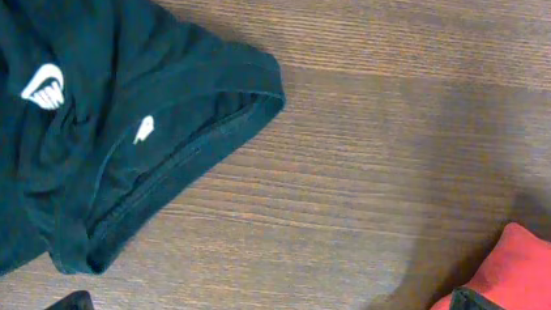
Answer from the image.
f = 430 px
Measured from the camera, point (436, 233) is 0.278 meters away.
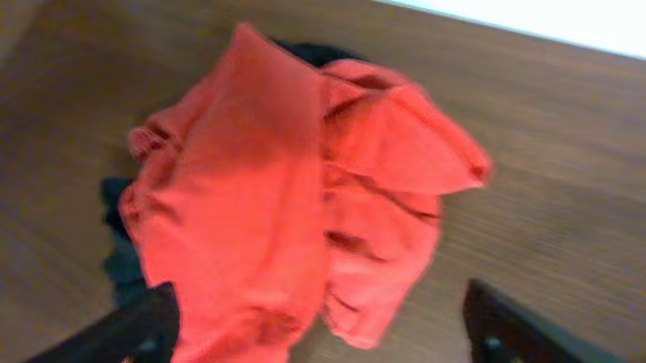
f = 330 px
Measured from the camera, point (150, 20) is 0.385 meters away.
